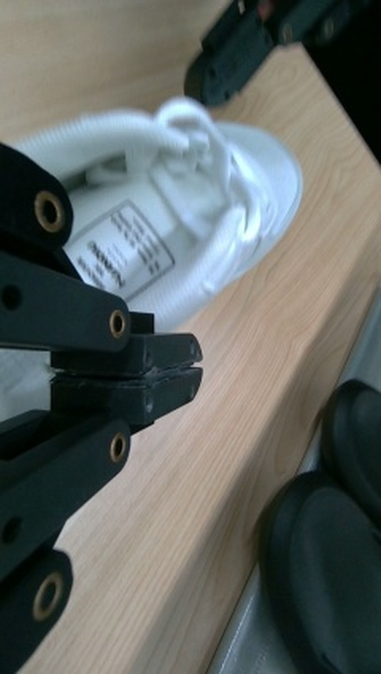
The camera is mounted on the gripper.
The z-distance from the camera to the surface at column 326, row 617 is 18.2 centimeters.
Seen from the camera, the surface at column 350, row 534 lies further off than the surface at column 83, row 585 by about 4.9 centimeters.
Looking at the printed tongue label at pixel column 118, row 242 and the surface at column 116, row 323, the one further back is the printed tongue label at pixel column 118, row 242.
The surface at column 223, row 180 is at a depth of 14.0 centimeters.
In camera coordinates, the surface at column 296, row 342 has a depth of 27.6 centimeters.
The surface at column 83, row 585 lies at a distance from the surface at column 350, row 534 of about 15.3 centimeters.
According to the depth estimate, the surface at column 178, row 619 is 17.6 centimeters from the camera.
